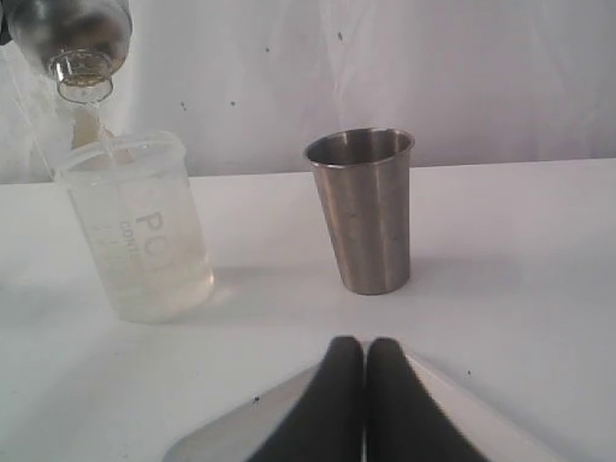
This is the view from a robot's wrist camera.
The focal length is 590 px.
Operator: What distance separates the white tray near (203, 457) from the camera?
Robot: It's about 36.3 cm away.
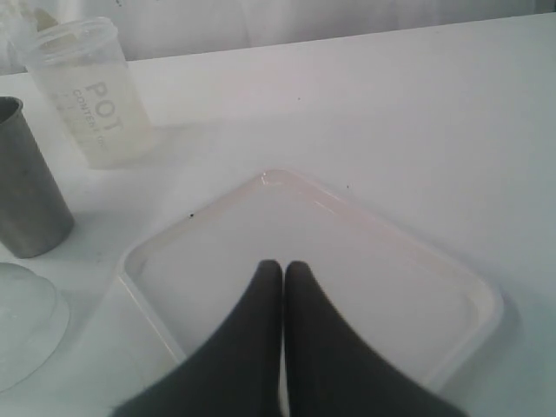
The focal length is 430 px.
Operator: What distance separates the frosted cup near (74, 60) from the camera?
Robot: It's about 41.8 cm away.
